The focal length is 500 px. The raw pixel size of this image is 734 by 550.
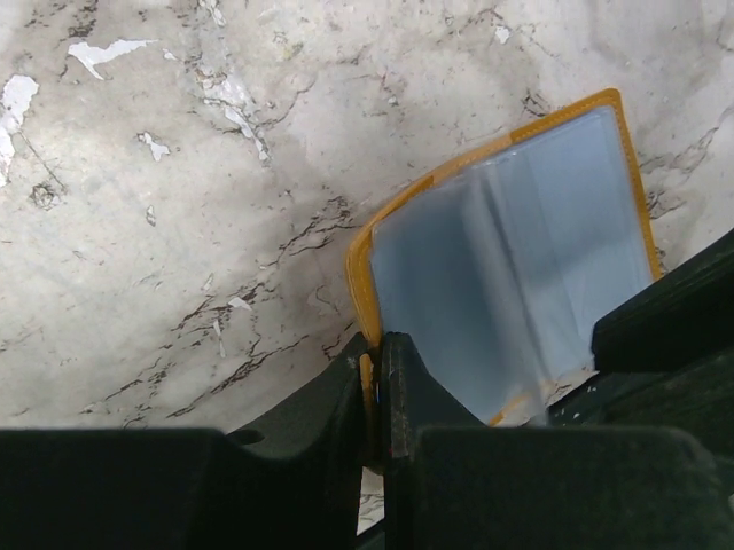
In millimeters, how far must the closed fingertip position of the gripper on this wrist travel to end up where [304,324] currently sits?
29

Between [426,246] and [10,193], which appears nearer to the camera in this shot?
[10,193]

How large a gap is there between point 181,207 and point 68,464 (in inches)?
4.84

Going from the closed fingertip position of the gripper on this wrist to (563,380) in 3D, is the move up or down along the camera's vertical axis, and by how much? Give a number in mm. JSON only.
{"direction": "down", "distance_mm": 26}

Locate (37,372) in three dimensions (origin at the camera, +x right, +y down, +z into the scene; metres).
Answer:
(-0.089, 0.027, 0.139)

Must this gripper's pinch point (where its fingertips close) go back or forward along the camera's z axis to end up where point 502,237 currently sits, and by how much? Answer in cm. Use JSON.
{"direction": "forward", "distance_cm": 3.5}

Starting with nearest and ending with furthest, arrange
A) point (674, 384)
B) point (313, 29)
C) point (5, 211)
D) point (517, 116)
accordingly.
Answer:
point (674, 384) → point (5, 211) → point (313, 29) → point (517, 116)

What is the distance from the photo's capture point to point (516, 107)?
0.611 feet

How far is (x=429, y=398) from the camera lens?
9.2cm

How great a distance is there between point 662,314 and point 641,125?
13.3cm

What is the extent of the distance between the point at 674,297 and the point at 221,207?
125 millimetres

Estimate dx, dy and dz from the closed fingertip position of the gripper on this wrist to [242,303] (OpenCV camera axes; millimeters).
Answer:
(-42, -12, 8)

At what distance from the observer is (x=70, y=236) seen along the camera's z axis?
13.8 cm

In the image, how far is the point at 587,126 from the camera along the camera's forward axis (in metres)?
0.194

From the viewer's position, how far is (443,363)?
168 mm

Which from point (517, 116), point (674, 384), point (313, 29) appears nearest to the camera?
point (674, 384)

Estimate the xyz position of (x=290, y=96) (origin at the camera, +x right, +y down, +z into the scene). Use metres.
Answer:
(-0.023, -0.055, 0.155)

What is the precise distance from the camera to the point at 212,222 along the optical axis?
0.151 meters

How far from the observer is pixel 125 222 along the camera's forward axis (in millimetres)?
142

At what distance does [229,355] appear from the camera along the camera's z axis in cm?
15.8

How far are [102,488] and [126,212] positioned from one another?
0.125 metres

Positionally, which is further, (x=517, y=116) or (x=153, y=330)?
(x=517, y=116)

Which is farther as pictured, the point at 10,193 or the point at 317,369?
the point at 317,369

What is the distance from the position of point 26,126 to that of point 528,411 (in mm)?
195

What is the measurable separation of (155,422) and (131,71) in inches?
3.93

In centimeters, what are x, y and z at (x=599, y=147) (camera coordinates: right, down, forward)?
(9.5, -5.2, 19.6)

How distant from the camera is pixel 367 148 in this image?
0.545 ft
